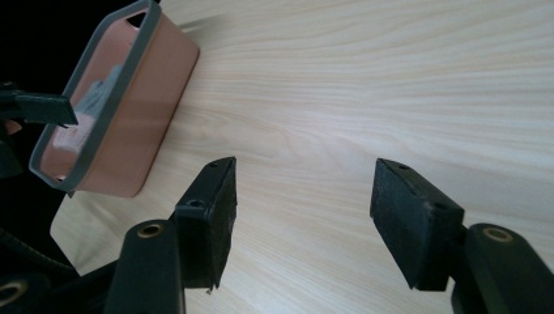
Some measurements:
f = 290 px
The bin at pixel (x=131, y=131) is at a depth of 35.8 centimetres.
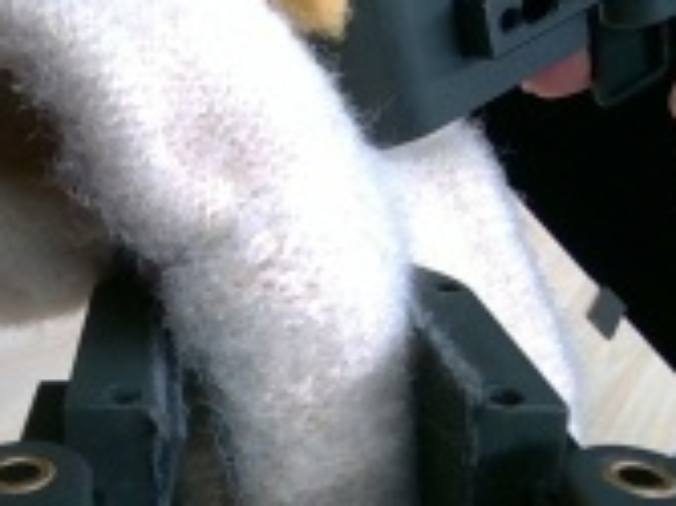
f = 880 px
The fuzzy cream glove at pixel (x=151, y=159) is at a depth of 7.9 centimetres.
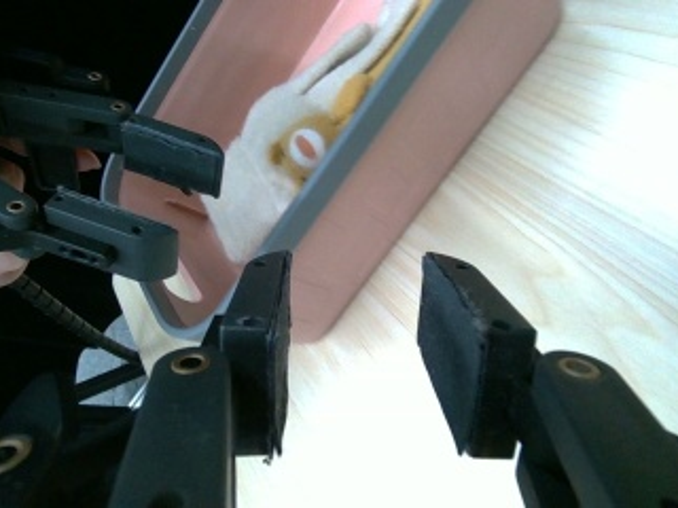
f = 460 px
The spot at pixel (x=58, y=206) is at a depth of 13.5 centimetres.
